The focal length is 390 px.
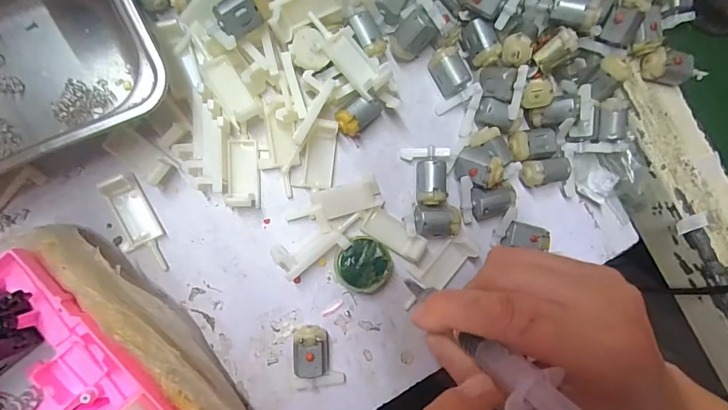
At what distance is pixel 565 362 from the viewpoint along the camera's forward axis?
14.4 cm

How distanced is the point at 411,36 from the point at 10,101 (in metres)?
0.230

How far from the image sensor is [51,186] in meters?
0.223

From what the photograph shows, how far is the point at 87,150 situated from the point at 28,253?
66 millimetres

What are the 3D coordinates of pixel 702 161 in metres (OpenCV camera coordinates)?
(0.232, -0.030, 0.267)

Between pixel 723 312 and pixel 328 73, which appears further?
pixel 723 312

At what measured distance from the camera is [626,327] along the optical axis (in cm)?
14.6

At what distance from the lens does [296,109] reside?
22.5cm

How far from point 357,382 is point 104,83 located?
0.233 metres

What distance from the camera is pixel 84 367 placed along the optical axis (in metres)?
0.194

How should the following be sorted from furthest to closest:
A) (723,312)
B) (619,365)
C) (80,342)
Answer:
(723,312)
(80,342)
(619,365)

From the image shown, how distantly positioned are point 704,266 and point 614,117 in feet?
0.415

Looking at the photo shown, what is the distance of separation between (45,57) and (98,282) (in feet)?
0.438

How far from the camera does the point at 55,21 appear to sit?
223mm

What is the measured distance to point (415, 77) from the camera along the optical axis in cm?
25.8

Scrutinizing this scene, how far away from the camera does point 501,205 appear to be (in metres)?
0.240

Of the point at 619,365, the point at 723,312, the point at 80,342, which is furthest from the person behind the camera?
the point at 723,312

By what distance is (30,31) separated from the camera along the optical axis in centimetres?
22.1

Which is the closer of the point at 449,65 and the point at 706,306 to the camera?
the point at 449,65

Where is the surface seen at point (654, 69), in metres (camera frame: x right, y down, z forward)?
(0.188, -0.087, 0.252)

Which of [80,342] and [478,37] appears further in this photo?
[478,37]

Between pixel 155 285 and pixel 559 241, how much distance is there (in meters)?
0.260

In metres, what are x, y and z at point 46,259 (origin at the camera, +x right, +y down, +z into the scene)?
(-0.154, 0.027, 0.189)
